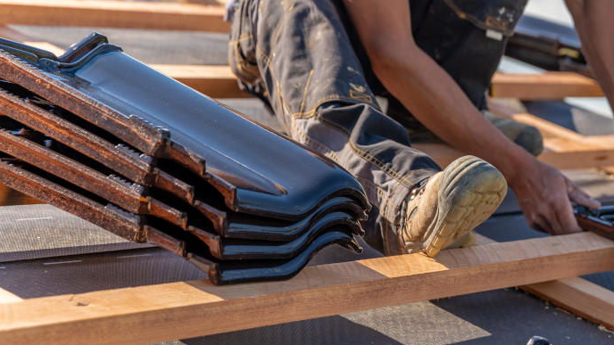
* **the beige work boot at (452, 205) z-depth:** 2.98 m
